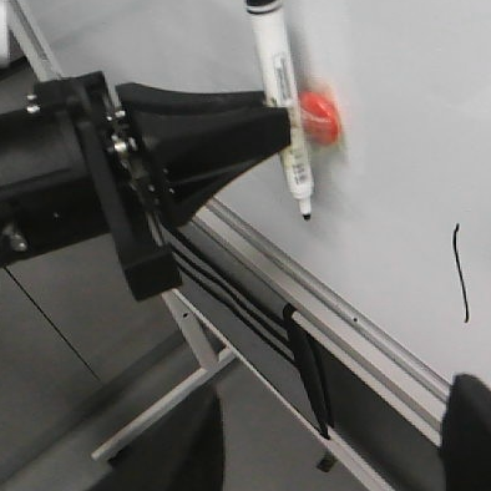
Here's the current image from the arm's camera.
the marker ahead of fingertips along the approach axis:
6.9 inches.
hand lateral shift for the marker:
1.1 inches left.
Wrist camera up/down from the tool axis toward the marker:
Up.
